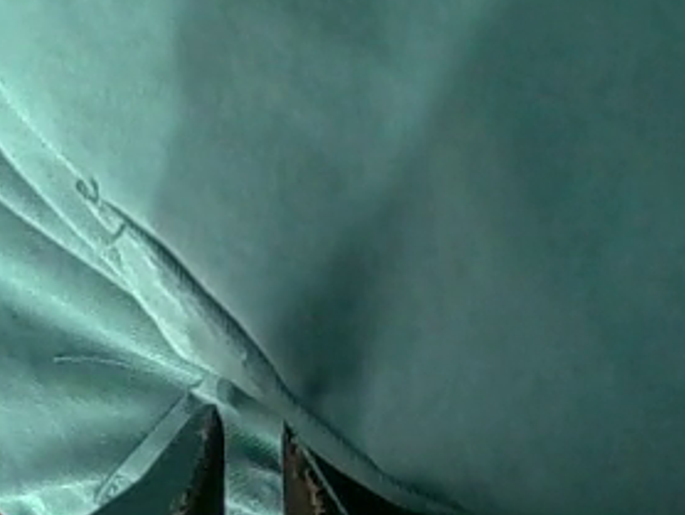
How far back from the lens is the spot at pixel x=651, y=198? Use a full sentence.

The estimated depth of the spot at pixel x=651, y=198 from the camera is 8.7 centimeters.

What's the z-distance of the spot at pixel x=368, y=511 from the camera? Use a full sentence.

In camera coordinates, the spot at pixel x=368, y=511 has a depth of 9.0 centimeters.

Give me the direct distance from the spot at pixel x=368, y=511 to the spot at pixel x=651, y=198. Use a full sentence.

The distance of the spot at pixel x=368, y=511 from the spot at pixel x=651, y=198 is about 3.8 centimeters.

